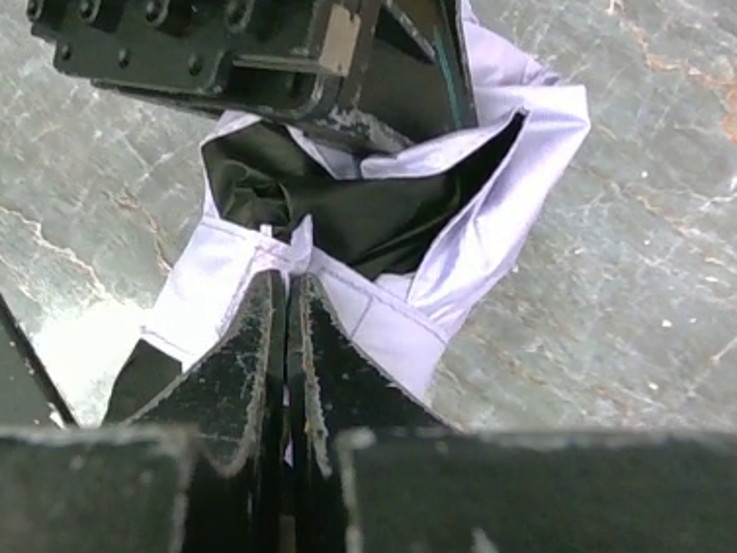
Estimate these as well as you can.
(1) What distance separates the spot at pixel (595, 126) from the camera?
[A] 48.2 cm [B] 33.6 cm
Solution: B
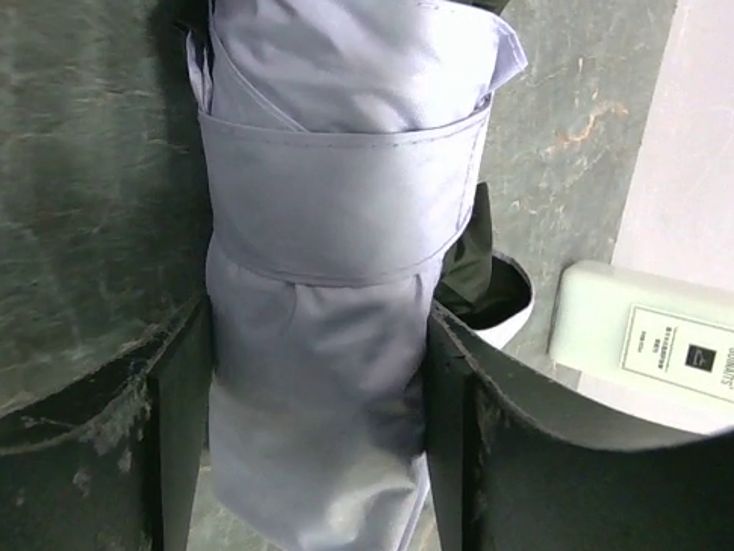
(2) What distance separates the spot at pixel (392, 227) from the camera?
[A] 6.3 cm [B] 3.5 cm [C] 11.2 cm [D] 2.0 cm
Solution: C
